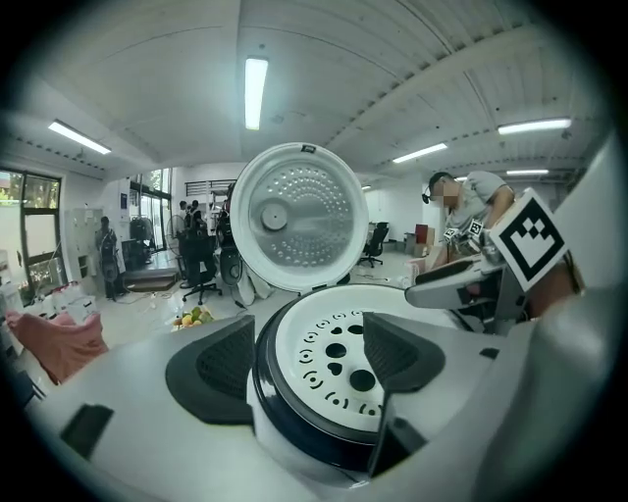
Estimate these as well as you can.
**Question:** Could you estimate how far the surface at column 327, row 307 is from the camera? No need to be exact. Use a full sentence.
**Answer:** The surface at column 327, row 307 is at a depth of 0.2m.

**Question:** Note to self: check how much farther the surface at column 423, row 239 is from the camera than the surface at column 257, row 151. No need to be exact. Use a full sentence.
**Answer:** Seen from the camera, the surface at column 423, row 239 lies further off than the surface at column 257, row 151 by about 1.1m.

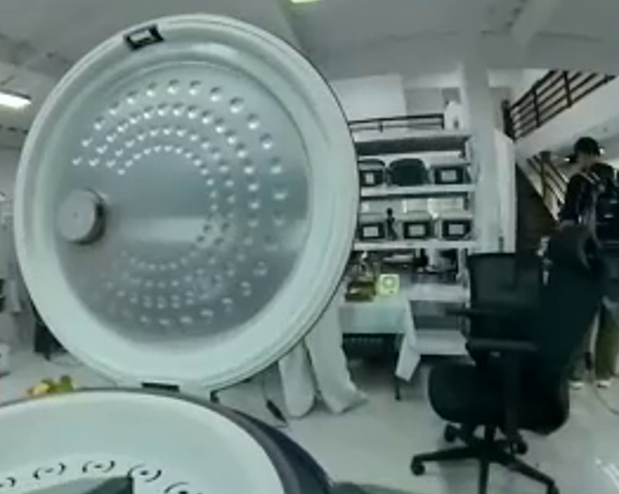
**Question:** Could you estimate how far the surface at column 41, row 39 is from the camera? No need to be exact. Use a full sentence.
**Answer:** The surface at column 41, row 39 is at a depth of 2.2m.

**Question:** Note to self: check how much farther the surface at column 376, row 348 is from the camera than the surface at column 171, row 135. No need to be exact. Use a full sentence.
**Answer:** Seen from the camera, the surface at column 376, row 348 lies further off than the surface at column 171, row 135 by about 2.4m.

